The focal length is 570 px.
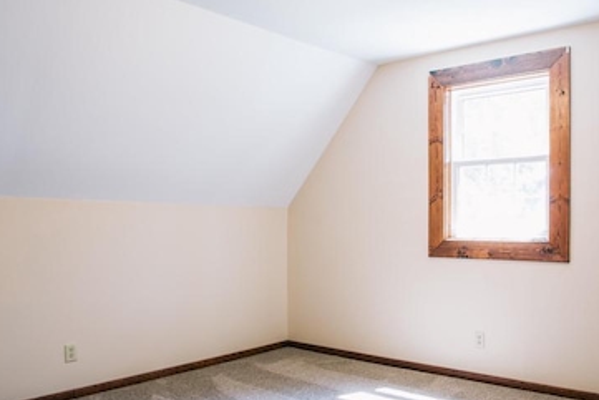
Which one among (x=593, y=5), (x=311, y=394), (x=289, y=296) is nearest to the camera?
(x=593, y=5)

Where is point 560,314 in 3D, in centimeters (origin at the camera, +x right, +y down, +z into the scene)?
(166, 72, 335)

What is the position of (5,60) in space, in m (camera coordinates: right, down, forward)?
(-1.39, -0.66, 3.05)

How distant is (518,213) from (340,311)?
1.72m

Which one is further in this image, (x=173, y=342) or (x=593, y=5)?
(x=173, y=342)

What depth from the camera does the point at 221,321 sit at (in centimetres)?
465

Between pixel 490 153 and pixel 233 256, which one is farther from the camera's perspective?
pixel 233 256

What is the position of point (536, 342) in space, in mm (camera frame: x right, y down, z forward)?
(1550, 931, 3459)

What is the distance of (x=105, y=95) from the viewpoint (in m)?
3.48

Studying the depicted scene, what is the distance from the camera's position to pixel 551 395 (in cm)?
333

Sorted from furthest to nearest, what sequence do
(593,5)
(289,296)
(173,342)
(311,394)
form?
(289,296), (173,342), (311,394), (593,5)

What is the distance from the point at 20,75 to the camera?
3146mm

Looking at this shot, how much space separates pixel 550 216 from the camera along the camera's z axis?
3.44 m

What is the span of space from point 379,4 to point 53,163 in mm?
2118

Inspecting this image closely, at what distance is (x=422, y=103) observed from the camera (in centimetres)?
413

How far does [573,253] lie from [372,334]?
5.74ft

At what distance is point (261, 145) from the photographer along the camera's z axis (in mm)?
4444

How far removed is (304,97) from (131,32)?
1.39 metres

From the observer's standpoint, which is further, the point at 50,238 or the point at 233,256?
the point at 233,256

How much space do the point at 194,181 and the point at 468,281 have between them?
2131 millimetres

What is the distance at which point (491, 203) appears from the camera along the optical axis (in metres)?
3.84

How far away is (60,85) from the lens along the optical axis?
329cm

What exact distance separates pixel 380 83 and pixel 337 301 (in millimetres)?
1794
